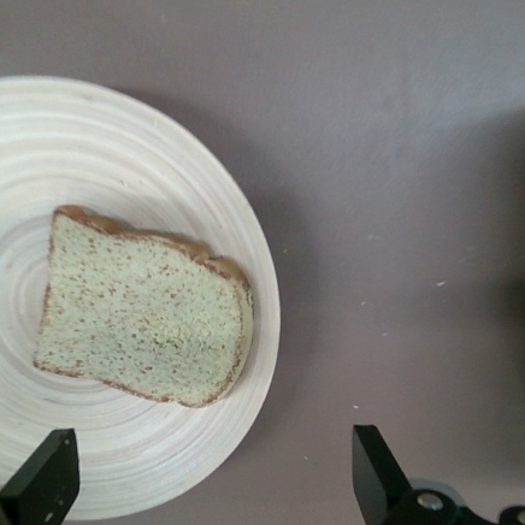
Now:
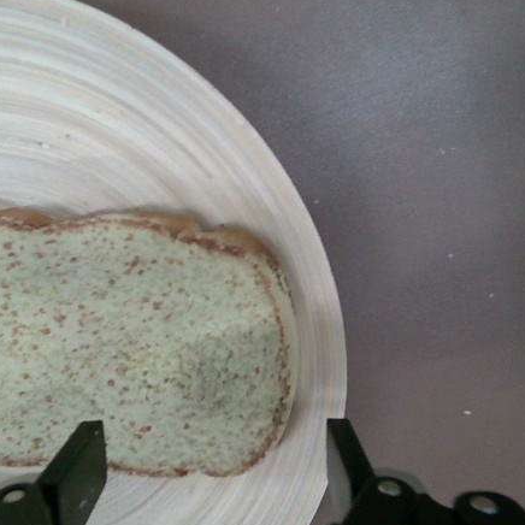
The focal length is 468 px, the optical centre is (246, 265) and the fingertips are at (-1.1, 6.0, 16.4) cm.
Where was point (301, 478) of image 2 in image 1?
[236, 419]
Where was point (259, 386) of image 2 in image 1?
[222, 356]
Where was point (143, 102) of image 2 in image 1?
[190, 176]
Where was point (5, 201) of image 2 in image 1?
[91, 210]
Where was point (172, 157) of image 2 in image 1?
[200, 209]
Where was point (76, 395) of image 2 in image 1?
[110, 339]
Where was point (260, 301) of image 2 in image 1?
[233, 307]
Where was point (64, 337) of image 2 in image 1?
[111, 302]
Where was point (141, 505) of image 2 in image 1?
[134, 417]
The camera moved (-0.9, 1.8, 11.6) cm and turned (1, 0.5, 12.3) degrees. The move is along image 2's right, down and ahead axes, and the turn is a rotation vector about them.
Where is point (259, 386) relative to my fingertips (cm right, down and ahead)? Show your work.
Same point in image 1: (222, 356)
Lens distortion: small
Without the rotation = (222, 356) rotated by (-1, -0.5, -12.3) degrees = (239, 368)
Shift in x = 239 − 259 = -20 px
Pixels from centre = 239 − 246 = -7 px
Depth = (focal length × move right − pixels from centre × move ahead) / shift = (468 × (-0.9) − (-7) × 11.6) / (-20) = (-421.2 − (-81.2)) / (-20) = -340 / (-20) = 17.0 cm
Right of the camera = (x − centre x) × depth / focal length = (259 − 246) × 17.0 / 468 = 0.5 cm
Down from the camera = (y − centre y) × depth / focal length = (386 − 265) × 17.0 / 468 = 4.4 cm
Offset = (right, down, depth) − fingertips = (0.5, 4.4, 17.0) − (-1.1, 6.0, 16.4) = (1.6, -1.6, 0.6) cm
If I closed now, would that point be between the fingertips? maybe
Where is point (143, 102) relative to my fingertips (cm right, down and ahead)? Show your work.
Same point in image 1: (190, 176)
Lens distortion: small
Without the rotation = (190, 176) rotated by (-1, -0.5, -12.3) degrees = (169, 199)
Shift in y = 199 − 102 = 97 px
Pixels from centre = 199 − 265 = -66 px
Depth = (focal length × move down − pixels from centre × move ahead) / shift = (468 × 1.8 − (-66) × 11.6) / 97 = (842.4 − (-765.6)) / 97 = 1608 / 97 = 16.6 cm
Right of the camera = (x − centre x) × depth / focal length = (143 − 246) × 16.6 / 468 = -3.7 cm
Down from the camera = (y − centre y) × depth / focal length = (102 − 265) × 16.6 / 468 = -5.8 cm
Offset = (right, down, depth) − fingertips = (-3.7, -5.8, 16.6) − (-1.1, 6.0, 16.4) = (-2.6, -11.8, 0.2) cm
If I closed now, would that point be between the fingertips? no
